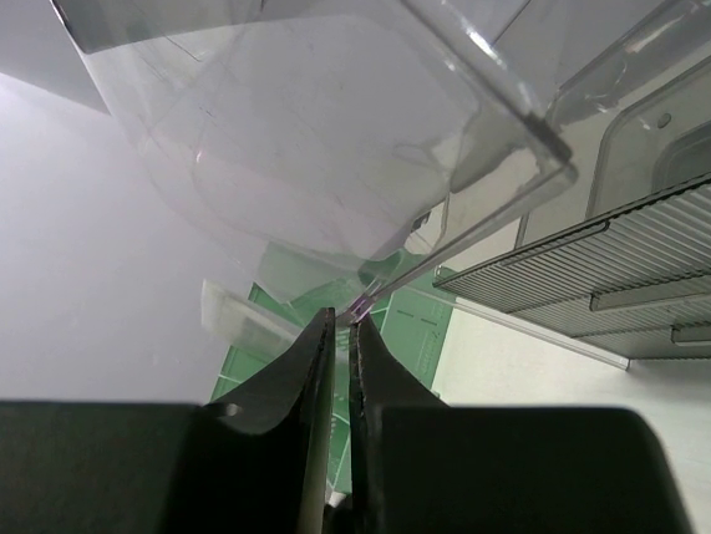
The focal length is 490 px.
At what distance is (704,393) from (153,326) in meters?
0.899

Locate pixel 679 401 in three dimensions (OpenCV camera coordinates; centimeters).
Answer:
(19.8, 8.2, 29.1)

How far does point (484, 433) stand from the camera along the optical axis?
32 millimetres

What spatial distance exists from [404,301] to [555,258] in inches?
17.68

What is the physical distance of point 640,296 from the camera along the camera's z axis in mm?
235

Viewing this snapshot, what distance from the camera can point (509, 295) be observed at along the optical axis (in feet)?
1.015

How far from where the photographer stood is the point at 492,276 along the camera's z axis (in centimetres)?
28.6

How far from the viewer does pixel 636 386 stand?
12.87 inches

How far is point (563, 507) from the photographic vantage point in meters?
0.029

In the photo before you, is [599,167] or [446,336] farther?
[446,336]

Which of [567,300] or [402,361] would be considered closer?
[567,300]

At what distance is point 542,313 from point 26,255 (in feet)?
3.105

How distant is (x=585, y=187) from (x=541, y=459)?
352mm

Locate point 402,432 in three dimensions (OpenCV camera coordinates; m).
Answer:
(0.003, 0.011, 0.032)

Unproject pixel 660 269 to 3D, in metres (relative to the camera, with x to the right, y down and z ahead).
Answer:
(0.128, 0.001, 0.199)

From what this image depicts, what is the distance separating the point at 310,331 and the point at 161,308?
3.006 feet

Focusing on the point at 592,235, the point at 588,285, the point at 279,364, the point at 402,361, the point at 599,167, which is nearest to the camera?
the point at 279,364

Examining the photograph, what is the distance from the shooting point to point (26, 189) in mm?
930

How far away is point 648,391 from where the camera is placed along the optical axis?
12.46 inches

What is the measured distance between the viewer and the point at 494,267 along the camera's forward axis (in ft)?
0.867

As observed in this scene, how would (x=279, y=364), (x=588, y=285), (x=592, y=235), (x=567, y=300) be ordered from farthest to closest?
1. (x=567, y=300)
2. (x=588, y=285)
3. (x=592, y=235)
4. (x=279, y=364)

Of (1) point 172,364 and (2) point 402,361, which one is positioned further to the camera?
(1) point 172,364
